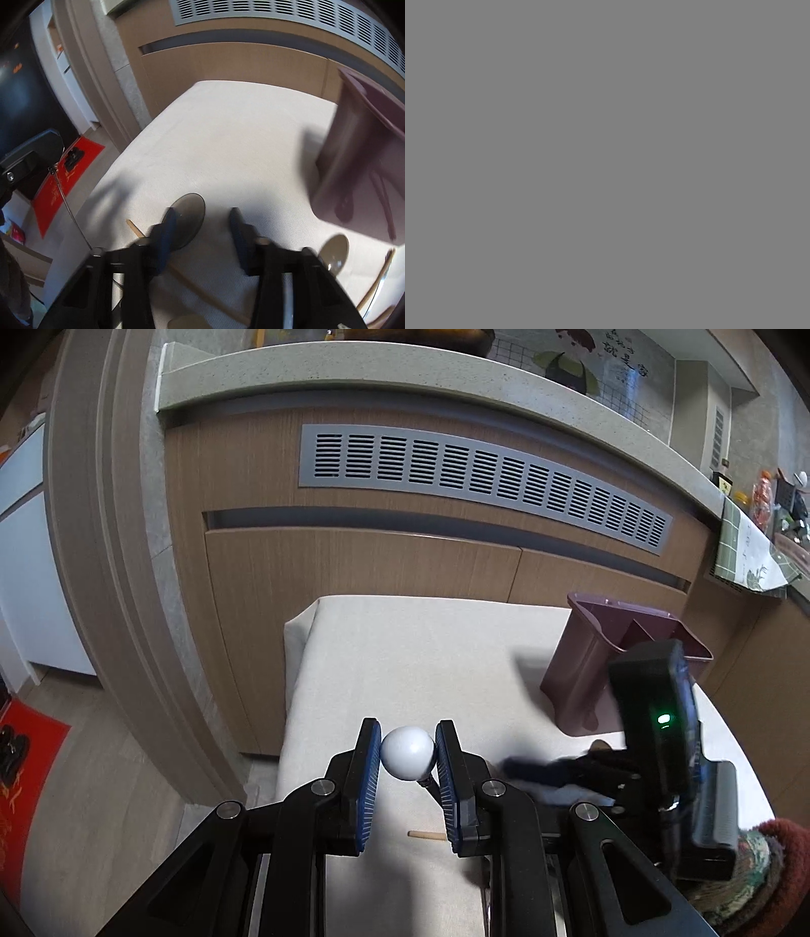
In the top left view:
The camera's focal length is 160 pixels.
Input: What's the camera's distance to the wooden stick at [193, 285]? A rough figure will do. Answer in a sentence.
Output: From the lens, the wooden stick at [193, 285] is about 4 inches away.
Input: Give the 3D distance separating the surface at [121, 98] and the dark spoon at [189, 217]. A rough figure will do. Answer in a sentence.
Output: The dark spoon at [189, 217] lies at a distance from the surface at [121, 98] of about 17 inches.
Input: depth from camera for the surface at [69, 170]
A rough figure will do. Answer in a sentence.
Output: The camera is separated from the surface at [69, 170] by 42 inches.
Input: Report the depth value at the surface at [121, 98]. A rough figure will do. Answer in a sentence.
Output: From the viewpoint of this photo, the surface at [121, 98] is 15 inches away.
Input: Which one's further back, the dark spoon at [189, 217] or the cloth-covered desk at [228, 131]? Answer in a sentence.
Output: Between the dark spoon at [189, 217] and the cloth-covered desk at [228, 131], the more distant from the lens is the cloth-covered desk.
